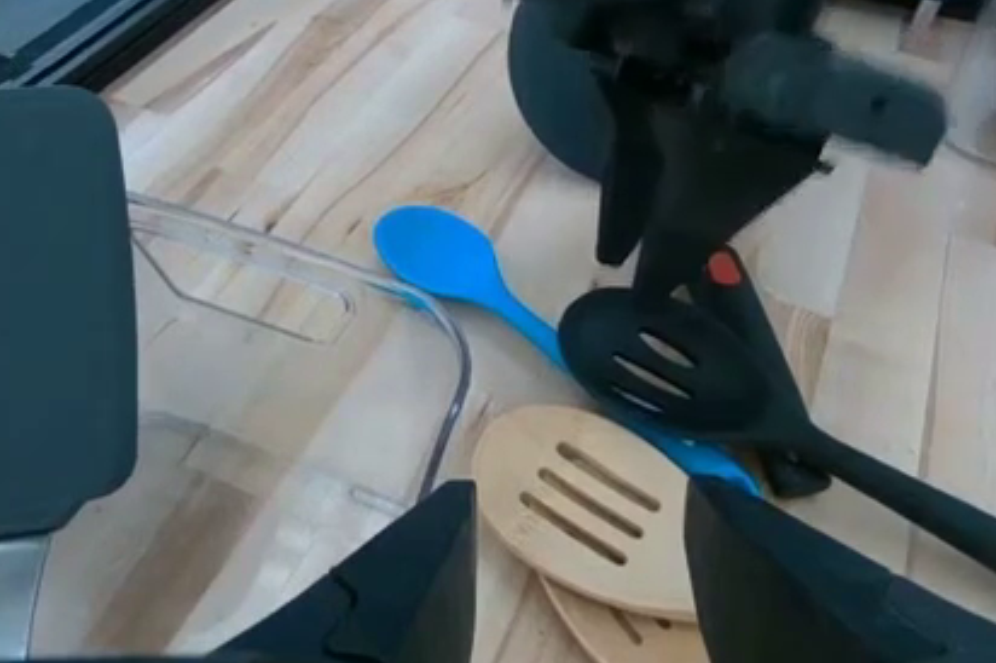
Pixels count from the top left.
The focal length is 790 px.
Looking through the camera, which side of the blue spoon @ <433, 248> does the black slotted spoon @ <692, 383> not sit on, right or left? Format: JSON Answer: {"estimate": "left"}
A person stands opposite the camera, facing it. Is 'reach right from the black slotted spoon @ <692, 383>' the right advice for getting the blue spoon @ <433, 248>? Format: JSON Answer: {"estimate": "yes"}
